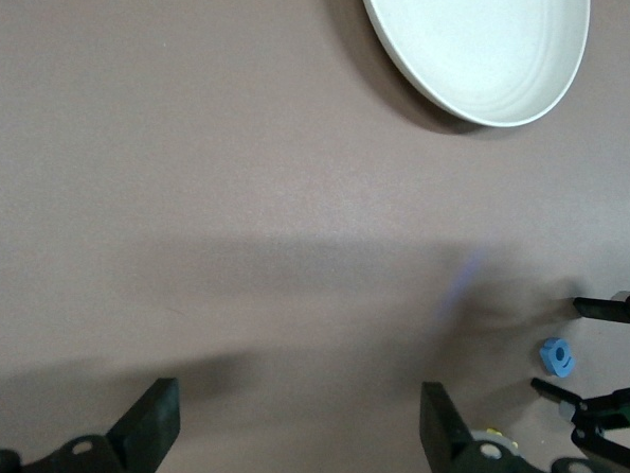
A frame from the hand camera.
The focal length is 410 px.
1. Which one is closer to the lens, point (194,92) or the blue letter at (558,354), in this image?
point (194,92)
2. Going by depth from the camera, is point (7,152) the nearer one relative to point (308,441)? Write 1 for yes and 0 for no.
1
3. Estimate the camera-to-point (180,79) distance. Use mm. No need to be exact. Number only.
204
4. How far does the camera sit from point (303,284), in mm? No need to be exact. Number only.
233
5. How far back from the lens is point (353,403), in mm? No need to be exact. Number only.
247
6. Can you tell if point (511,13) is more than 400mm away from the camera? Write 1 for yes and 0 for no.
0
